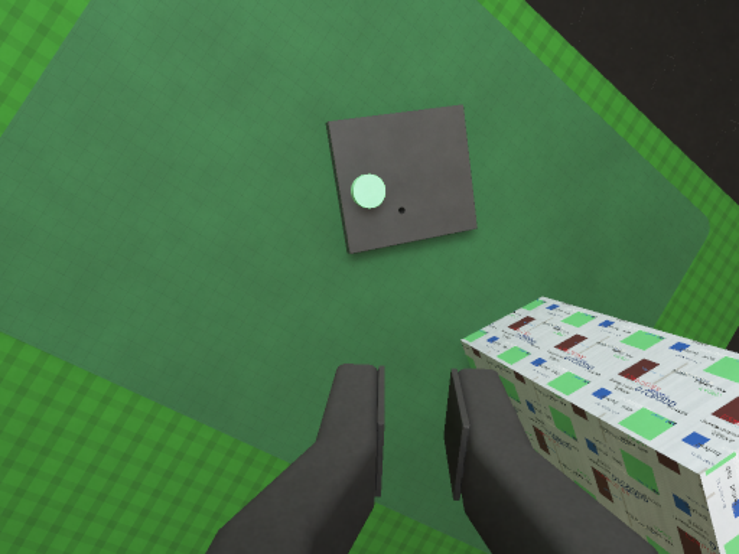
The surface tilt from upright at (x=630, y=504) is 0 degrees.
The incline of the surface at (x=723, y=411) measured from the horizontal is 90 degrees.
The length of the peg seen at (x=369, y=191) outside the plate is 7 mm.
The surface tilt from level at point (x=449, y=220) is 0 degrees.
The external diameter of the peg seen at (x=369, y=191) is 23 mm.
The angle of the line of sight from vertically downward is 19 degrees.
